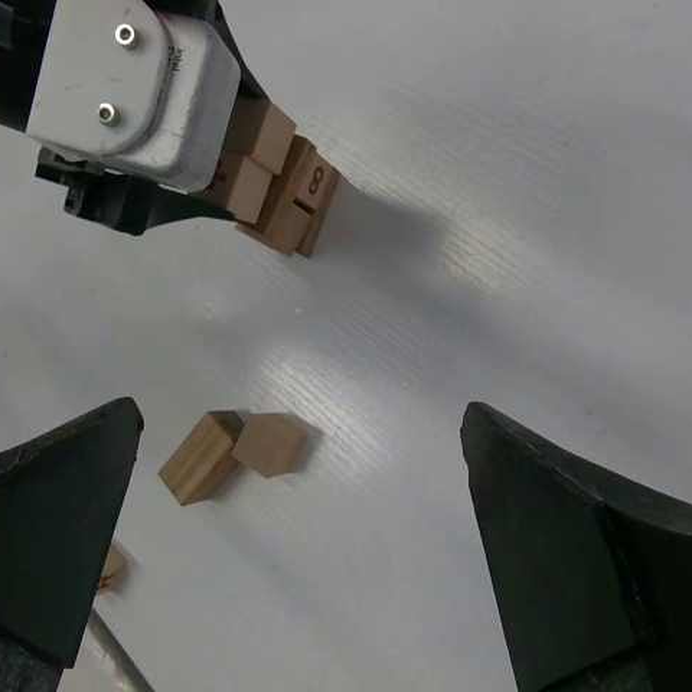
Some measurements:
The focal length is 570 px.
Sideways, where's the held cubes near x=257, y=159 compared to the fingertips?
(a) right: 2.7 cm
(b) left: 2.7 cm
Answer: b
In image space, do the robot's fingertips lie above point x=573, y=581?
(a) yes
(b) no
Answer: a
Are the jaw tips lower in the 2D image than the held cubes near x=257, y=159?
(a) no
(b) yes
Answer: b
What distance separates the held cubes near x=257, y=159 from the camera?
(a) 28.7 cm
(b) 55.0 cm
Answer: a
